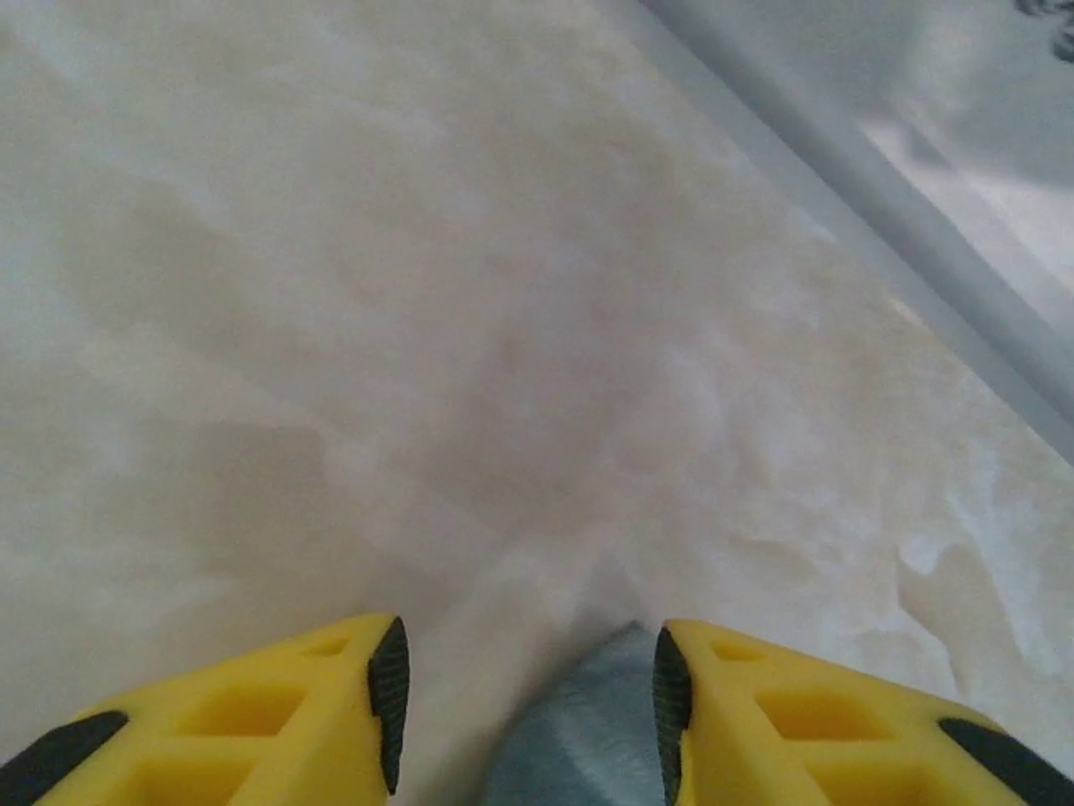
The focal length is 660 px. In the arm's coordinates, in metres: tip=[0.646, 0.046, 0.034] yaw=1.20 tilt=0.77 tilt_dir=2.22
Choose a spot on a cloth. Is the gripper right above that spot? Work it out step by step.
Cloth: at (579, 739)
Going straight down, the gripper lands at: (500, 638)
Gap right in the image ≈ 0.014 m
Gap up in the image ≈ -0.017 m
Image right, in the arm's axes = (cos(yaw), sin(yaw)) = (cos(1.20), sin(1.20)) = (0.362, 0.932)
Image up, in the arm's axes = (-sin(yaw), cos(yaw)) = (-0.932, 0.362)
Move = gap right × image right + gap up × image up = 0.014 × (0.362, 0.932) + (-0.017) × (-0.932, 0.362) = (0.021, 0.007) m
New position = tip + move = (0.646, 0.046) + (0.021, 0.007) = (0.667, 0.053) m
Length of the move = √(0.021² + 0.007²) = 0.022 m
Lined up (within 0.02 m)? 0.022 ≥ 0.02, so no
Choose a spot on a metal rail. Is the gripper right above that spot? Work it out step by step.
Metal rail: at (873, 185)
Going straight down, the gripper lands at: (500, 638)
Gap right in the image ≈ 0.094 m
Gap up in the image ≈ 0.098 m
Image right, in the arm's axes = (cos(yaw), sin(yaw)) = (cos(1.20), sin(1.20)) = (0.362, 0.932)
Image up, in the arm's axes = (-sin(yaw), cos(yaw)) = (-0.932, 0.362)
Move = gap right × image right + gap up × image up = 0.094 × (0.362, 0.932) + 0.098 × (-0.932, 0.362) = (-0.057, 0.123) m
New position = tip + move = (0.646, 0.046) + (-0.057, 0.123) = (0.589, 0.169) m
Length of the move = √((-0.057)² + 0.123²) = 0.136 m
Lined up (within 0.02 m)? 0.136 ≥ 0.02, so no
